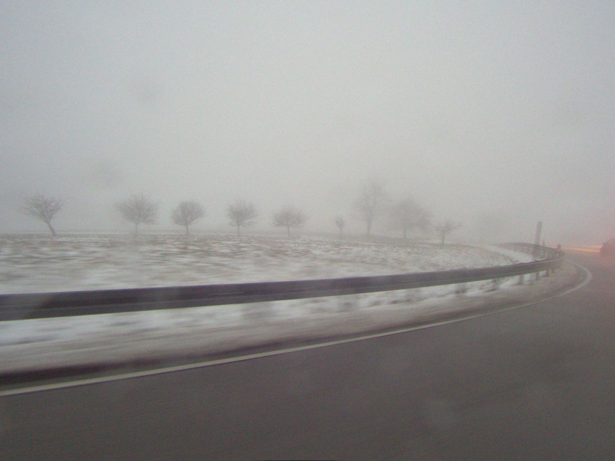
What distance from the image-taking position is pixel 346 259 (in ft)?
66.5

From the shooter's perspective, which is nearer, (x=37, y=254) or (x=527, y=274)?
(x=527, y=274)

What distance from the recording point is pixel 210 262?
15.2 metres

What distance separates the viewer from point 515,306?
28.4 ft

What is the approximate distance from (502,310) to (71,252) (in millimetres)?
17602

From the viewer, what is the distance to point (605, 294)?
34.8 feet

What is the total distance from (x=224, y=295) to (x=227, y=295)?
0.34 ft

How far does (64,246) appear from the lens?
65.9 ft

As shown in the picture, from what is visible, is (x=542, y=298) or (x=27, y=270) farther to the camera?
(x=27, y=270)

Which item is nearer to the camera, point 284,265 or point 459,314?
point 459,314

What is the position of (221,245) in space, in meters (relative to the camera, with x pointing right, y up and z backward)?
(-5.87, -0.98, -25.70)

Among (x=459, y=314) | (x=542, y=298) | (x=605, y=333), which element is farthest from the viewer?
(x=542, y=298)

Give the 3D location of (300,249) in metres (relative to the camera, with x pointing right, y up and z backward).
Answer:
(-0.51, -1.28, -26.32)

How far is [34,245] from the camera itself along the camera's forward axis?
63.9ft

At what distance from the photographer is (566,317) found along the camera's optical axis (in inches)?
295

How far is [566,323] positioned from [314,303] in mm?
5481

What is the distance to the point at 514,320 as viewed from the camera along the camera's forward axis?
23.5 ft

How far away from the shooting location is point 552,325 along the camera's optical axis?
6.90 metres

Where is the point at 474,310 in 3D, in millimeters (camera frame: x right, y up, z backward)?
(3569, -1656, -8131)

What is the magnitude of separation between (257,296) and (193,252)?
14728 millimetres

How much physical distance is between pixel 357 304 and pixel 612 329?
5.77 meters

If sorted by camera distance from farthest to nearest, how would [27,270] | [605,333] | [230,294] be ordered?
[27,270] > [605,333] > [230,294]

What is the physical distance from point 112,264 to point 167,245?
933 cm
